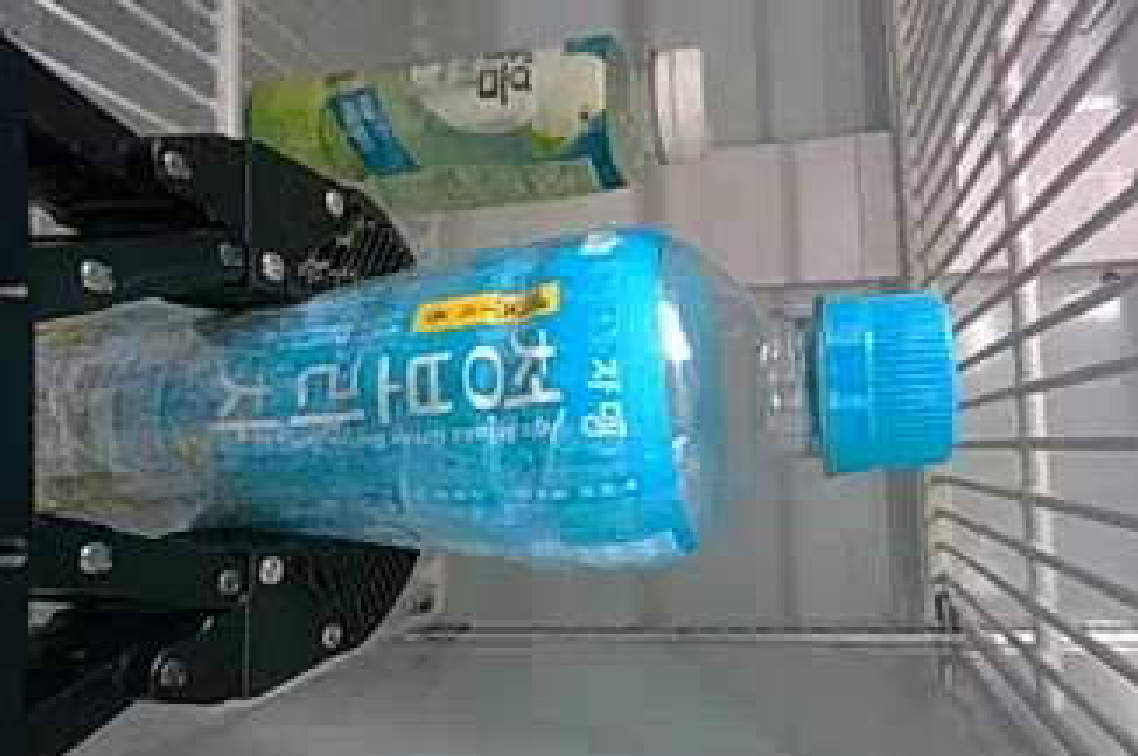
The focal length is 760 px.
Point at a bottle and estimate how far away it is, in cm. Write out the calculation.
Pixel: (516, 127)
Endpoints: (471, 60), (491, 206)
Apparent span = sqrt((491 - 471)**2 + (206 - 60)**2) = 147 px
Actual span ~ 5.4 cm
Depth = focal length * actual span / apparent span = 760 * 5.4 / 147 = 27.9 cm
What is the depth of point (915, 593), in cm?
41.2
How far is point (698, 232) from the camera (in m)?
0.435
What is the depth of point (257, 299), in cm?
14.1
